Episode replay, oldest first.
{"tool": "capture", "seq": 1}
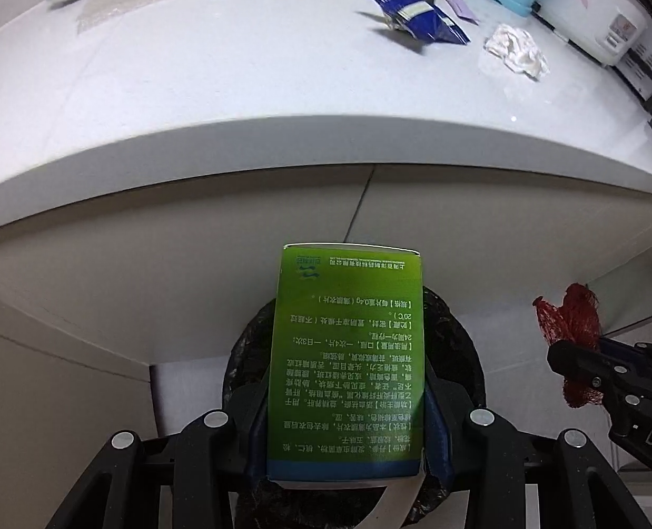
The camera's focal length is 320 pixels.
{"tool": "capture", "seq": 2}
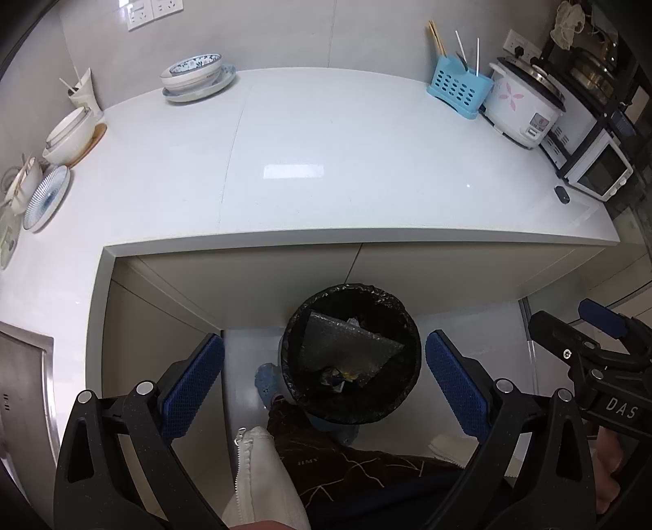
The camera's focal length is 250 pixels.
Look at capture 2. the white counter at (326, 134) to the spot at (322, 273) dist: 26 centimetres
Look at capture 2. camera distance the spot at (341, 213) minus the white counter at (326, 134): -7 centimetres
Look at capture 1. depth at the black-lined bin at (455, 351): 34 centimetres
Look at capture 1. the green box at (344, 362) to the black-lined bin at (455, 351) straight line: 30 centimetres
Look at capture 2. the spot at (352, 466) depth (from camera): 23 centimetres
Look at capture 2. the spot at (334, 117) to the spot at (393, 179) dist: 18 centimetres
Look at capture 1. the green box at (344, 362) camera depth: 9 centimetres
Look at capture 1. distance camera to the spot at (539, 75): 21 centimetres
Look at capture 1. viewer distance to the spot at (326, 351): 9 centimetres
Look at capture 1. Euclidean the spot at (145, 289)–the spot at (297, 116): 28 centimetres
